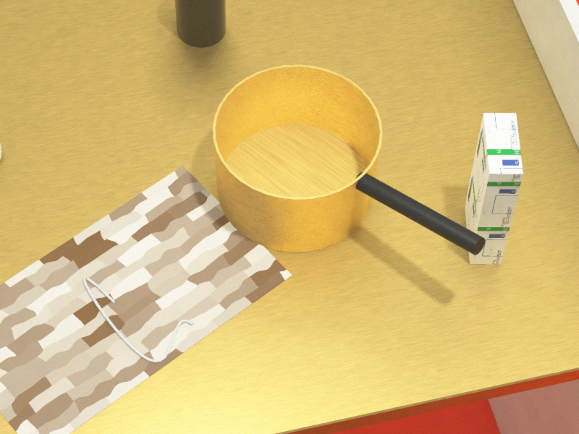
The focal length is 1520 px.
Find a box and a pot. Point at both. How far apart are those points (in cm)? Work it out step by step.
Box: at (493, 185), depth ≈ 168.9 cm
Pot: at (307, 156), depth ≈ 190.4 cm
Gap across the image ≈ 20.8 cm
Depth gap = 190.4 - 168.9 = 21.5 cm
Straight-line distance = √(gap across the image² + depth gap²) = √(20.8² + 21.5²) = 29.9 cm
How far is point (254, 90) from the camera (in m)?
1.85
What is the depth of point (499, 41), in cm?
202.4
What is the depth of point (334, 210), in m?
1.77
